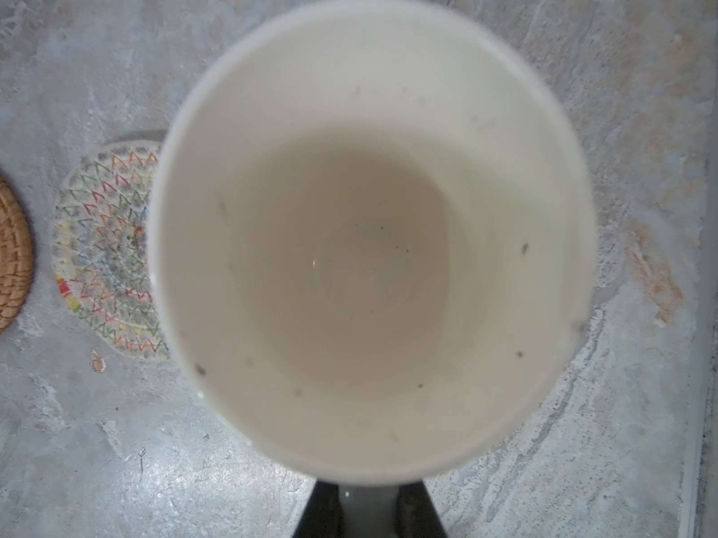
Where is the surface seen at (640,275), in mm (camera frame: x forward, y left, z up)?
(166, -158, -3)

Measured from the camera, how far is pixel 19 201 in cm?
16.6

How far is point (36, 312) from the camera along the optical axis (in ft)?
0.555

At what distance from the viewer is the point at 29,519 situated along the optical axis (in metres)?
0.174

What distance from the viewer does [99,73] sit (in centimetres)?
16.5

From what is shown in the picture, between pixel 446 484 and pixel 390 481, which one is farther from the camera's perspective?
pixel 446 484

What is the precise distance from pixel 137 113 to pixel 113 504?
208mm

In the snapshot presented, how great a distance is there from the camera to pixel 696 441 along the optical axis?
17.0 centimetres

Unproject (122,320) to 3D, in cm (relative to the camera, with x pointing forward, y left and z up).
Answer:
(16.3, 12.7, -2.6)

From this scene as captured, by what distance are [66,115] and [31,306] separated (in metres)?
0.098

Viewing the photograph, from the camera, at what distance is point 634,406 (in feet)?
0.555

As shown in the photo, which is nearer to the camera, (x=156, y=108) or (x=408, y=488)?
(x=408, y=488)

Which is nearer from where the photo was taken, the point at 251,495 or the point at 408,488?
the point at 408,488

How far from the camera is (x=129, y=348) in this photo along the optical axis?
162 millimetres

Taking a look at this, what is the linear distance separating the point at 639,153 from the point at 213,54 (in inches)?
9.15

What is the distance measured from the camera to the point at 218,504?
172 mm

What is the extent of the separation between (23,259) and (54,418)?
3.34 inches

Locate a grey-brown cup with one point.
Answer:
(371,232)
